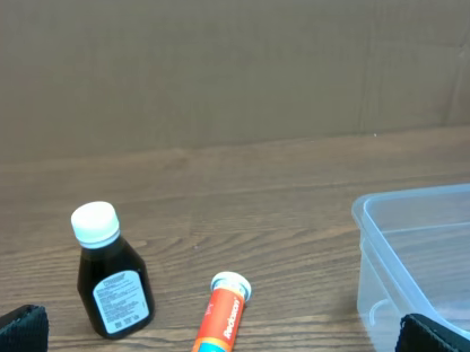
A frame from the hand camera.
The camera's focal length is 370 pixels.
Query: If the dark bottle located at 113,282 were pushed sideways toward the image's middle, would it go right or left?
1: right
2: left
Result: 1
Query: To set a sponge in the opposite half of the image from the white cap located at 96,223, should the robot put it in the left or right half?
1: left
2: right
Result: 2
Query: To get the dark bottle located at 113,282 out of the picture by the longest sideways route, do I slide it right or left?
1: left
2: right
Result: 2
